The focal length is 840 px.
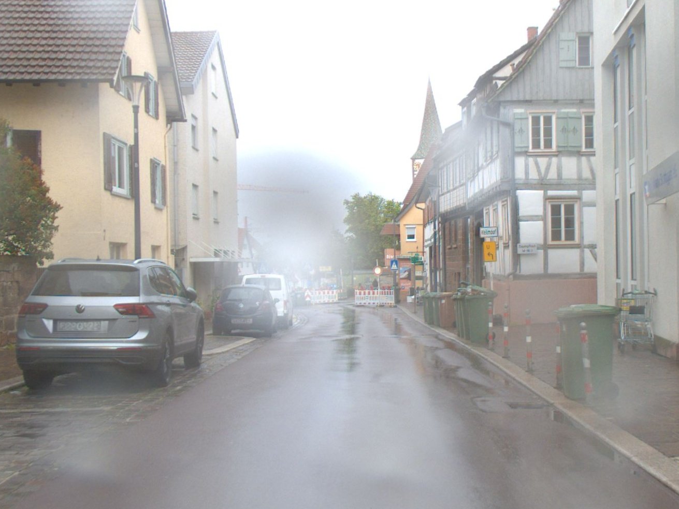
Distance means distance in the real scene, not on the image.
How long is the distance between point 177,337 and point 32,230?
734cm

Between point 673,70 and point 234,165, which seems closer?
point 673,70

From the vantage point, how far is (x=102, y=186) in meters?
23.2

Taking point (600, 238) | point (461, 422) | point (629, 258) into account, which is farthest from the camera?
point (600, 238)

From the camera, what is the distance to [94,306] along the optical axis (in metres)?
10.5

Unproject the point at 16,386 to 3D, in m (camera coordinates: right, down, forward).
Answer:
(-4.05, 1.58, 10.76)

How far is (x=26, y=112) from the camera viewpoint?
75.9ft

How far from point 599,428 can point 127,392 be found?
5.84 meters

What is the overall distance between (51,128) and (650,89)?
51.5 feet

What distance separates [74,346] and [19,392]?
1.09m

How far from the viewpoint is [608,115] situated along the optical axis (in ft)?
66.1

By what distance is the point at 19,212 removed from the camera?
15.2 metres

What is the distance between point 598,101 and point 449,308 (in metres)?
8.53

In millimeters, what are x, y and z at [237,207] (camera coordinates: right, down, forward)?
(-5486, -2440, 45720)

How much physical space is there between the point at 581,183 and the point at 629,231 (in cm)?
762

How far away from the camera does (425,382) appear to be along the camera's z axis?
1165 centimetres

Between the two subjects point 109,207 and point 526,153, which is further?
point 526,153

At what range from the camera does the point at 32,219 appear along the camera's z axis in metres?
15.8

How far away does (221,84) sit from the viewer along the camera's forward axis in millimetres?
41160

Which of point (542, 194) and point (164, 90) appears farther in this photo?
point (164, 90)

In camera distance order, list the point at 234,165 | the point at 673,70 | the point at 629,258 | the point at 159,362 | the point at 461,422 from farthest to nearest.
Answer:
1. the point at 234,165
2. the point at 629,258
3. the point at 673,70
4. the point at 159,362
5. the point at 461,422

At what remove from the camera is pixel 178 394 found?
10.5 m

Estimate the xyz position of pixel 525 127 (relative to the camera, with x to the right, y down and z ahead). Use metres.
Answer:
(5.79, -3.78, 25.77)
